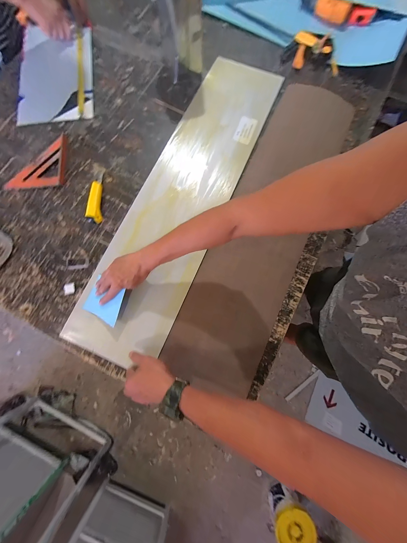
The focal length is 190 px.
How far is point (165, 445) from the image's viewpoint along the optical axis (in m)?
1.27

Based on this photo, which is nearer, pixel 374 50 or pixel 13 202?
pixel 13 202

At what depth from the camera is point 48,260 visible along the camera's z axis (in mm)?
534

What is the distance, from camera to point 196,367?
0.47 m

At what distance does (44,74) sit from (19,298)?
807 millimetres

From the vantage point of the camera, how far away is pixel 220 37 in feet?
2.38

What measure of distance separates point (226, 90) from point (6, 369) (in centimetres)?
209.6

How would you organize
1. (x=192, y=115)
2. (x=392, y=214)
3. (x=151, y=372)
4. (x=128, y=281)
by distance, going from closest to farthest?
(x=392, y=214)
(x=151, y=372)
(x=128, y=281)
(x=192, y=115)

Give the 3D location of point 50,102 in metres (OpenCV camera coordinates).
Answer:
(-0.555, -0.616, 0.696)

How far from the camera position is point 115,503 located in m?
1.09

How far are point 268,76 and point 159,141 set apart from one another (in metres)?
0.48

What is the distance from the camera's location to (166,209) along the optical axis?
58.2 cm

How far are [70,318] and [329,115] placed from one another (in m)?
1.03

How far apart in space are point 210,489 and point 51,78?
2425 mm

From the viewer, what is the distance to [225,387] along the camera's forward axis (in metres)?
0.46

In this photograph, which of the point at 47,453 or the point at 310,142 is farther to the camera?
the point at 47,453

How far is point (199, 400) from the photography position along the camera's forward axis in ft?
1.13

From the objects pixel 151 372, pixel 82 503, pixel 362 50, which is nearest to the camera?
pixel 151 372

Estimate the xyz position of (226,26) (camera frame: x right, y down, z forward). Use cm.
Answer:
(8.9, -96.7, 75.4)

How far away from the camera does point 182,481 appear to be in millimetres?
1252

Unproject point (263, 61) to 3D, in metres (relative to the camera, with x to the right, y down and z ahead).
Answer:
(0.218, -0.767, 0.698)

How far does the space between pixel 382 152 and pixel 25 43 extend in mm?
1262

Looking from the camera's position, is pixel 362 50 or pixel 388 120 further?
pixel 388 120
